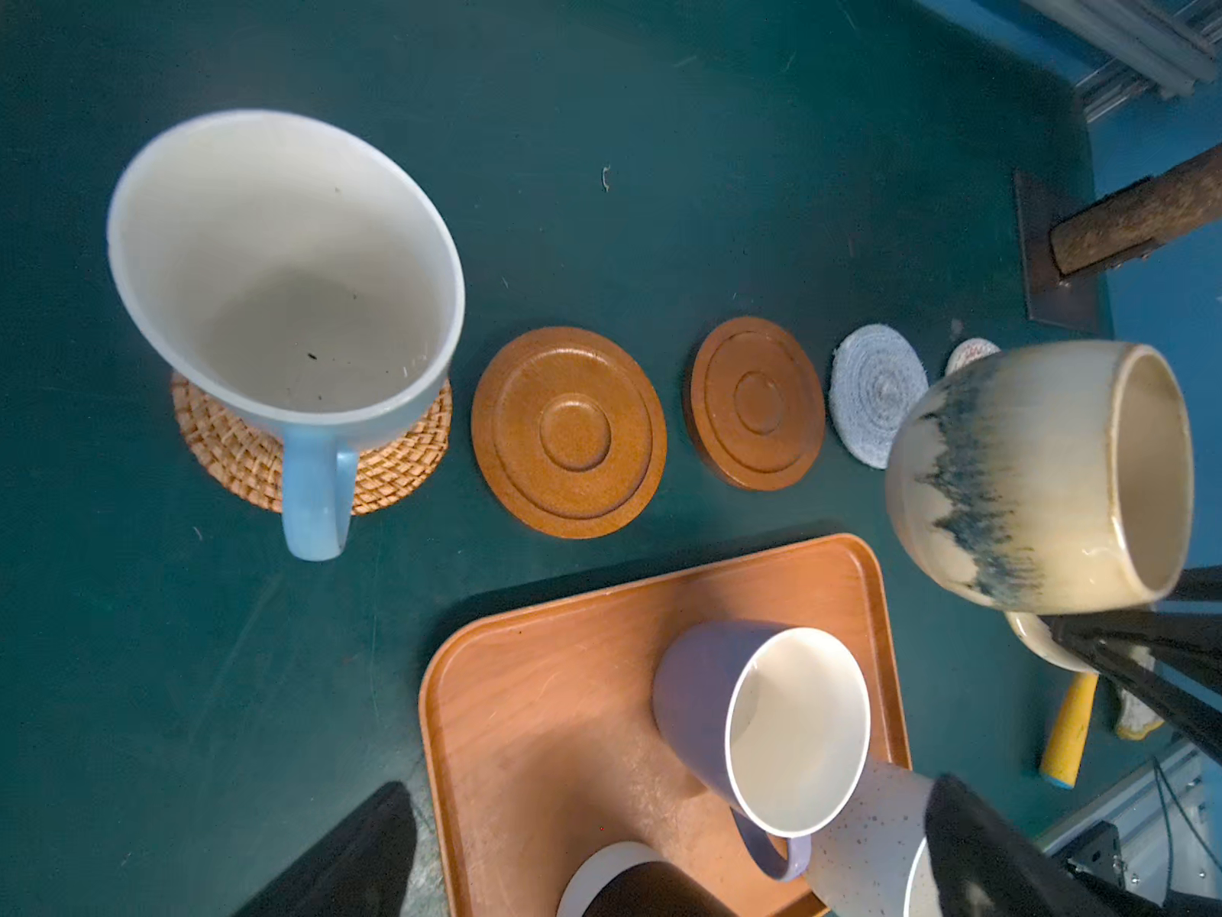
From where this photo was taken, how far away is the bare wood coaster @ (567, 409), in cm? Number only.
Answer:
27.6
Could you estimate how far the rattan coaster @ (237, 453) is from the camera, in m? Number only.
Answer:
0.215
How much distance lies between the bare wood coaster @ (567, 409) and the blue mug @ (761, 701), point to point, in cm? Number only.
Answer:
19.4
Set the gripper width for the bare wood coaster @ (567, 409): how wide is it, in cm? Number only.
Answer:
10.4
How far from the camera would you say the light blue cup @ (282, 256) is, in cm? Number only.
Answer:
17.6
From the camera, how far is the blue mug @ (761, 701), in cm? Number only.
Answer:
30.3
